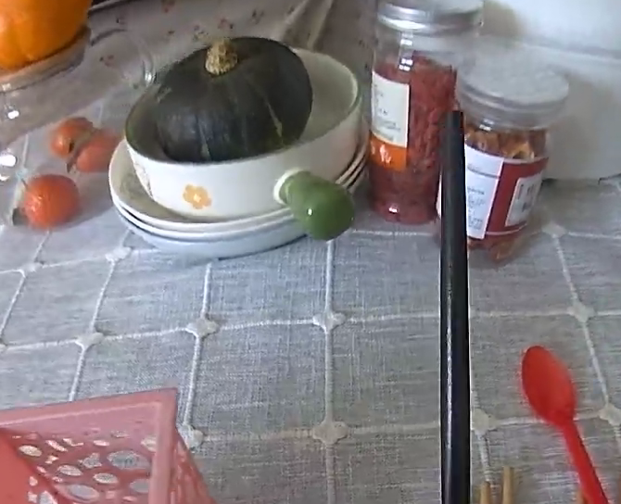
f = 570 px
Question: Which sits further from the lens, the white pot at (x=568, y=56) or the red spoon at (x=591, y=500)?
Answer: The white pot, it's more distant.

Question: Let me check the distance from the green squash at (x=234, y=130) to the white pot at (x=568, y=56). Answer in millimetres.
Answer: I'd say 205 millimetres.

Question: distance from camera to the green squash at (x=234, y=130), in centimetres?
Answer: Somewhere near 32.4 centimetres.

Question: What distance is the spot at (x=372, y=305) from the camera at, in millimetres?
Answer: Depth: 322 millimetres.

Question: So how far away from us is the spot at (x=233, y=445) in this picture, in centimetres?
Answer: About 26.3 centimetres from the camera.

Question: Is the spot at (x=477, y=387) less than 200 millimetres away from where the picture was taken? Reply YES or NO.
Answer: NO

